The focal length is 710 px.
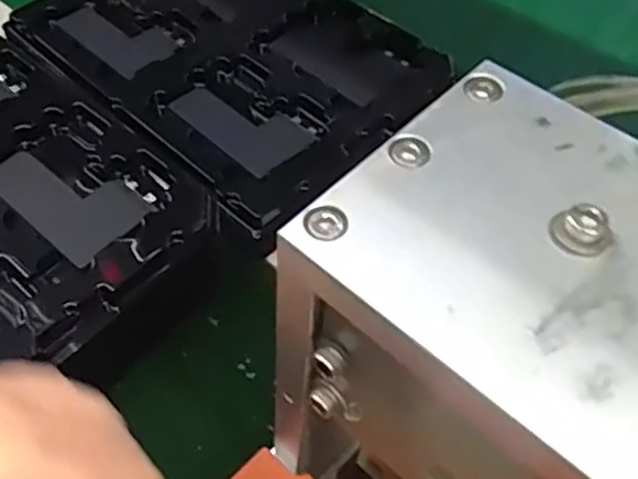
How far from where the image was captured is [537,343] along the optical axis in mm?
147

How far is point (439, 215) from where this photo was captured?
164 millimetres

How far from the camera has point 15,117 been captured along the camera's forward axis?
0.417 meters

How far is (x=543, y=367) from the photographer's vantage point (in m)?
0.144

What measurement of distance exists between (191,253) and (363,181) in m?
0.226

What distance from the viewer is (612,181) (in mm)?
174

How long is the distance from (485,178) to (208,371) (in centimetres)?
29.4

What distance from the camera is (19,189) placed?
0.396 meters

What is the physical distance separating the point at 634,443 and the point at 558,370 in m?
0.017

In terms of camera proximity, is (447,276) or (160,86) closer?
(447,276)

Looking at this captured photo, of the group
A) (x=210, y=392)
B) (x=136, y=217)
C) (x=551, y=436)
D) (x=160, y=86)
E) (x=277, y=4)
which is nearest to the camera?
(x=551, y=436)

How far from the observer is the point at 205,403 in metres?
0.432

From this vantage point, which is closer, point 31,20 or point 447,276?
point 447,276

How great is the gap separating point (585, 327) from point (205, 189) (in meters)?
0.275

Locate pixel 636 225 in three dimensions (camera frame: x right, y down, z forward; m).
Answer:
(0.068, -0.003, 0.166)

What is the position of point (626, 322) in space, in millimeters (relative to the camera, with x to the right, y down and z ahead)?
(61, 17, 151)

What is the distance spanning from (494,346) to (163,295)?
0.865 ft

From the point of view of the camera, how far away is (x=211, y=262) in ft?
1.295

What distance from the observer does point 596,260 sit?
16.0 cm

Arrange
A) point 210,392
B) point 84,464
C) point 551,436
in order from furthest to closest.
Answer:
point 210,392, point 84,464, point 551,436

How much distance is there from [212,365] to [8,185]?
0.163 metres

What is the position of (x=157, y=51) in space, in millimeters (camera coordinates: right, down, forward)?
(-123, -143, 527)

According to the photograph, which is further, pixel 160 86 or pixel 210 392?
pixel 160 86
